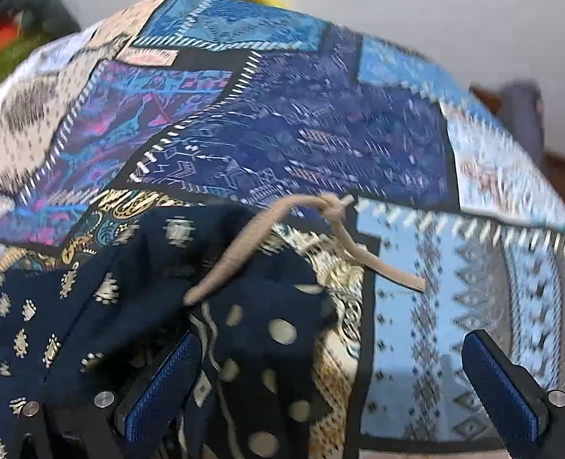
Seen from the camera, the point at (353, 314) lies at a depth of 0.13 m.
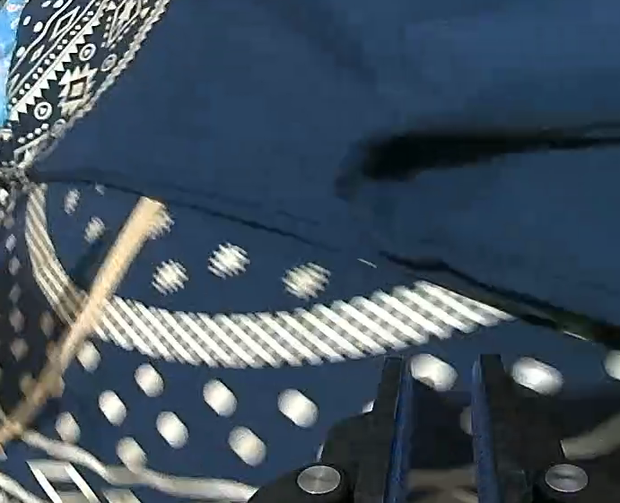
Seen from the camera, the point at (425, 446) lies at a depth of 0.13 m.
